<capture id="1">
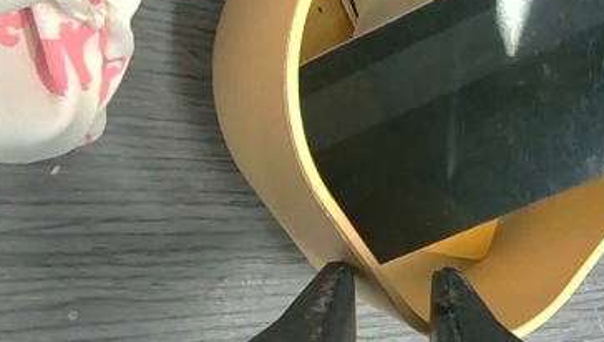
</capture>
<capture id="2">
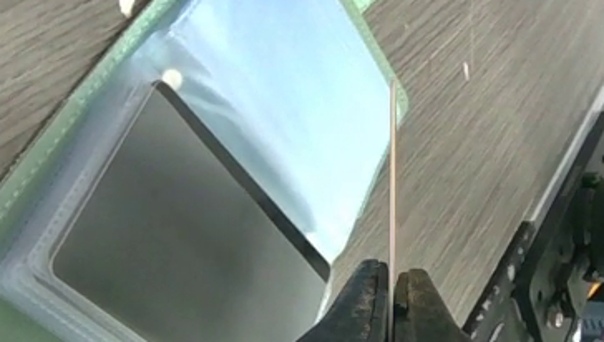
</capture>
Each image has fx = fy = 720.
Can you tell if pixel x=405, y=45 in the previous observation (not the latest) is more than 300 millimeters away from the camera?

no

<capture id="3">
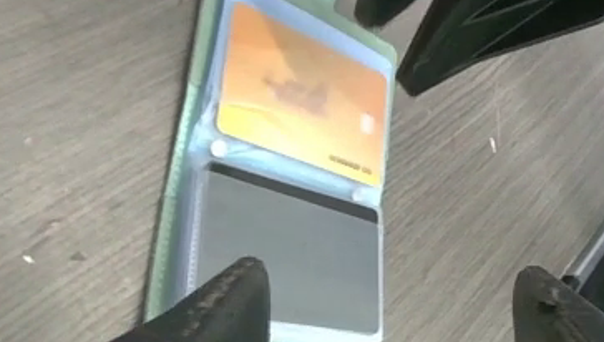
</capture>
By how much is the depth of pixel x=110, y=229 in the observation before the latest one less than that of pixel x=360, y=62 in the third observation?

152 millimeters

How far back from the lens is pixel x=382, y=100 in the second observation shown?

about 260 millimeters

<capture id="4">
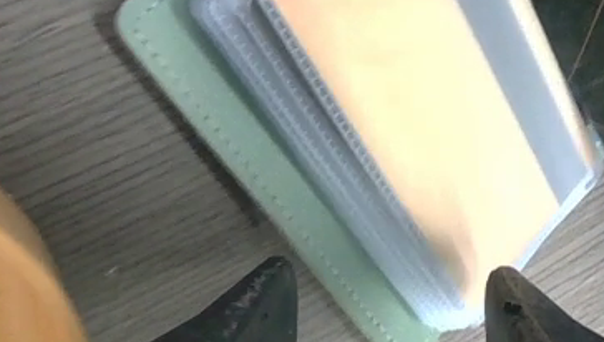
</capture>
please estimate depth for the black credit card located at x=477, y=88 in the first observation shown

about 139 millimeters

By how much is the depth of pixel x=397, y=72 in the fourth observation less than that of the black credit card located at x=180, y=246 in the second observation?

40 millimeters

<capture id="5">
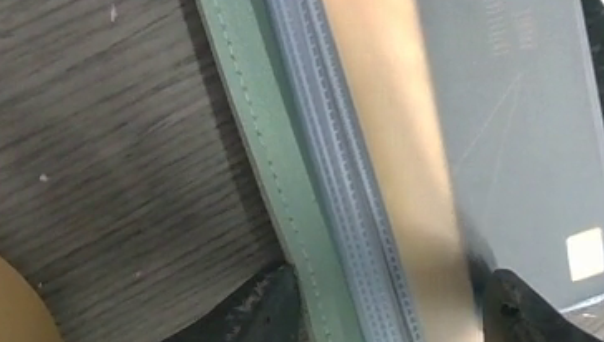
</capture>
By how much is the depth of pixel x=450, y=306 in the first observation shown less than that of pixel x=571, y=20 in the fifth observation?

28 millimeters

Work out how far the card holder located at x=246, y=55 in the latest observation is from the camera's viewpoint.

about 139 millimeters

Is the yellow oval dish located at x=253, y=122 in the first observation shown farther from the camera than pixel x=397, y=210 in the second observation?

no

